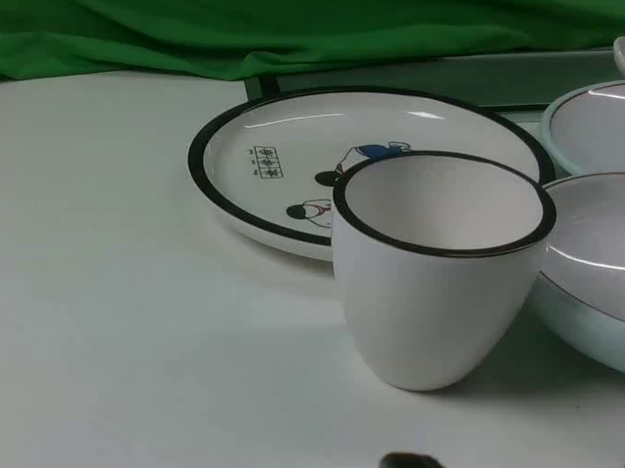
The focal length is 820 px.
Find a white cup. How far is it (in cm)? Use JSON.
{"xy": [445, 218], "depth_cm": 32.7}
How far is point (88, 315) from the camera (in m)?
0.366
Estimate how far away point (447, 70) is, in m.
0.585
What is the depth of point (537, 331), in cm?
35.2
